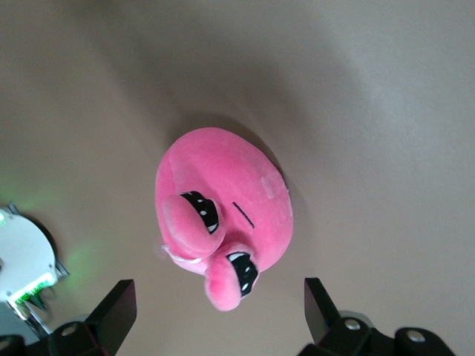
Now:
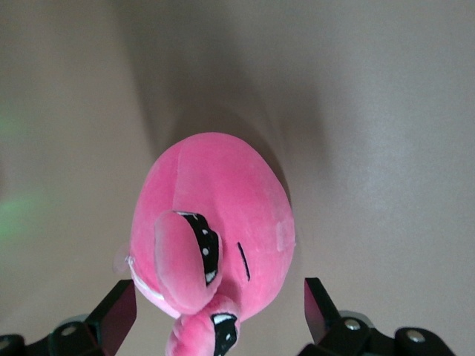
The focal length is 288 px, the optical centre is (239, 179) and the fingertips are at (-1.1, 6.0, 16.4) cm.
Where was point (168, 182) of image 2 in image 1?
[168, 180]
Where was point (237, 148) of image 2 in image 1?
[211, 135]
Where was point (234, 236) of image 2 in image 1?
[228, 199]
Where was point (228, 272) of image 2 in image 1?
[233, 226]
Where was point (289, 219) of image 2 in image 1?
[272, 173]
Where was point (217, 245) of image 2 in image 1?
[214, 207]
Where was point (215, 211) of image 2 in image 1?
[207, 185]
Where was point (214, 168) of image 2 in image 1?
[196, 156]
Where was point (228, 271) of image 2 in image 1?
[233, 224]
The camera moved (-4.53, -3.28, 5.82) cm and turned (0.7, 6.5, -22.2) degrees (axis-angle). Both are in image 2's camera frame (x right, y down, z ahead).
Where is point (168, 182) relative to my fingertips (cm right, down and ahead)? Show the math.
In image 1: (168, 180)
Lens distortion: small
Without the rotation = (168, 180) rotated by (-0.7, -6.5, 22.2) degrees = (138, 149)
Shift in y = 149 - 182 = -33 px
Pixels from centre = 149 - 179 = -30 px
Depth = (focal length * move down - pixels from centre * move ahead) / shift = (288 * (-3.28) - (-30) * 5.82) / (-33) = (-944.64 - (-174.6)) / (-33) = -770.04 / (-33) = 23.3 cm
Right of the camera = (x - centre x) * depth / focal length = (168 - 239) * 23.3 / 288 = -5.7 cm
Down from the camera = (y - centre y) * depth / focal length = (182 - 179) * 23.3 / 288 = 0.2 cm
From the fingertips = (right, down, depth) - fingertips = (-5.7, 0.2, 23.3) - (-1.1, 6.0, 16.4) = (-4.6, -5.8, 6.9) cm
Between the fingers? no
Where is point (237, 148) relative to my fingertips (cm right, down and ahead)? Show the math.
In image 1: (211, 135)
Lens distortion: small
Without the rotation = (211, 135) rotated by (-0.7, -6.5, 22.2) degrees = (197, 124)
Shift in x = 197 - 237 = -40 px
Pixels from centre = 197 - 239 = -42 px
Depth = (focal length * move right - pixels from centre * move ahead) / shift = (288 * (-4.53) - (-42) * 5.82) / (-40) = (-1304.64 - (-244.44)) / (-40) = -1060.2 / (-40) = 26.5 cm
Right of the camera = (x - centre x) * depth / focal length = (237 - 239) * 26.5 / 288 = -0.2 cm
Down from the camera = (y - centre y) * depth / focal length = (148 - 179) * 26.5 / 288 = -2.9 cm
From the fingertips = (right, down, depth) - fingertips = (-0.2, -2.9, 26.5) - (-1.1, 6.0, 16.4) = (0.9, -8.9, 10.1) cm
Between the fingers? no
